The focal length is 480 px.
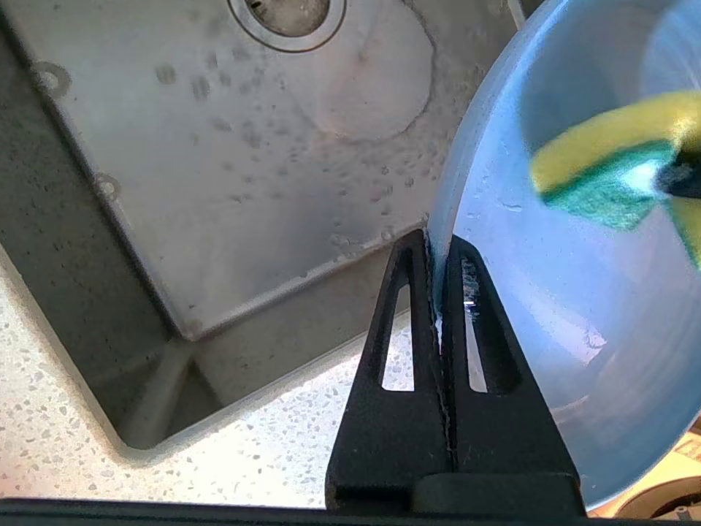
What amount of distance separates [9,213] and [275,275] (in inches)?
9.21

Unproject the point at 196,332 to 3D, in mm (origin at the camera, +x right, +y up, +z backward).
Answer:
(-145, -65, -459)

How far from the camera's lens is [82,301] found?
1.036 ft

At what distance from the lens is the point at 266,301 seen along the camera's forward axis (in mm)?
472

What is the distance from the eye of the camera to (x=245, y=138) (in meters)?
0.468

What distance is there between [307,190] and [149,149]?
14.8cm

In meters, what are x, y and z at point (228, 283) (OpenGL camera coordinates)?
(-0.117, -0.019, -0.466)

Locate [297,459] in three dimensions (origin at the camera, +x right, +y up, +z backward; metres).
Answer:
(-0.031, -0.118, -0.284)

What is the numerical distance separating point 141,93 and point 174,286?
179 millimetres

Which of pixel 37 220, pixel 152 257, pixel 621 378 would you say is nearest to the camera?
pixel 621 378

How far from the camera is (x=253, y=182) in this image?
1.544 feet

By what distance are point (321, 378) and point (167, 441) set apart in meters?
0.091

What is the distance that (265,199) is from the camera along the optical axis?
47.4cm

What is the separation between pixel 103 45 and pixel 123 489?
37.4 cm

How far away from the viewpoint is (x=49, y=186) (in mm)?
356

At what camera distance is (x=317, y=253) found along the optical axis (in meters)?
0.486

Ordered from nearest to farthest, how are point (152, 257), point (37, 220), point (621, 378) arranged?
point (621, 378)
point (37, 220)
point (152, 257)

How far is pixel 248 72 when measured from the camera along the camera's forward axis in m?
0.468

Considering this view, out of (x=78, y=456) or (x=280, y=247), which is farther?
(x=280, y=247)

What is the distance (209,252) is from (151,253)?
51mm

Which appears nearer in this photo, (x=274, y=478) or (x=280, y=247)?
(x=274, y=478)

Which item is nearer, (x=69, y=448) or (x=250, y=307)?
(x=69, y=448)

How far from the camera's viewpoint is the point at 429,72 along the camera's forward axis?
51.2 centimetres
